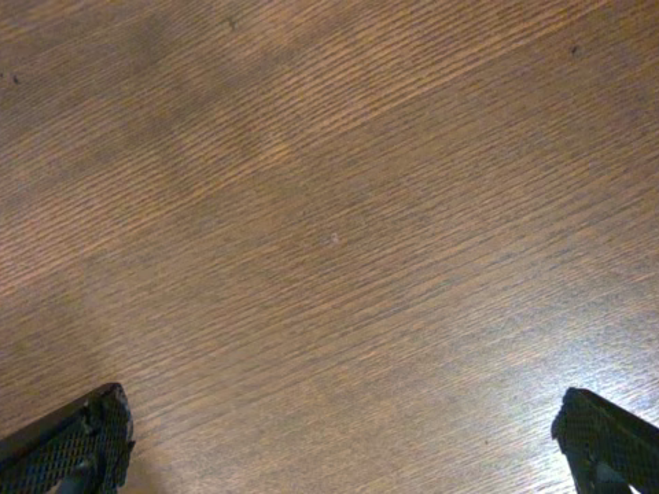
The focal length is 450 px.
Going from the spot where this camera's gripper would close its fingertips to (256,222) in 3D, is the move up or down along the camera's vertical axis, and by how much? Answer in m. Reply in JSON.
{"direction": "up", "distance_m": 0.046}

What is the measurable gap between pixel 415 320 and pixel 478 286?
3.5 centimetres

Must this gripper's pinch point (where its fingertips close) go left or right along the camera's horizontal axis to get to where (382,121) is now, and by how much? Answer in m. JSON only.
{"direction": "right", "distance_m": 0.022}

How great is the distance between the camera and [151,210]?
0.221 meters

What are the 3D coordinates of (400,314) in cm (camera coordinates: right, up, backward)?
(3.5, -3.3, -21.9)

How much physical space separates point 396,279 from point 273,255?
6.1cm

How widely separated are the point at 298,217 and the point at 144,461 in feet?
0.493

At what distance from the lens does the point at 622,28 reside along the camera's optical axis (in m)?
0.201

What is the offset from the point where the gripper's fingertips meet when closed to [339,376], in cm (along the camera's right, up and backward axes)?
(0.3, -3.0, -12.8)

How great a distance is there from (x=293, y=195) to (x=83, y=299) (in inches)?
4.67

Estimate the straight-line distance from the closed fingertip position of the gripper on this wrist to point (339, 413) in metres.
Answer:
0.139

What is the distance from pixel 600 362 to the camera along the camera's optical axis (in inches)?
8.47

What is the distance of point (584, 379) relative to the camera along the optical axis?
8.52 inches

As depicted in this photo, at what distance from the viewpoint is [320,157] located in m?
0.214

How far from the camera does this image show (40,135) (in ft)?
0.725

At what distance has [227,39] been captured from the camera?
212 mm

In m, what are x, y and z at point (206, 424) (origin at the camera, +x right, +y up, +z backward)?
(-0.063, -0.091, -0.229)

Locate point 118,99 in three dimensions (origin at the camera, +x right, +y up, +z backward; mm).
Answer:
(-102, 71, -217)

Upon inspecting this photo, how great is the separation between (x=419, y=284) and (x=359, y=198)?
0.051 metres

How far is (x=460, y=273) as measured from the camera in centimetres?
21.5

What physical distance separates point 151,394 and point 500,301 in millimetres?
181

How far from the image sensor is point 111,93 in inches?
8.55
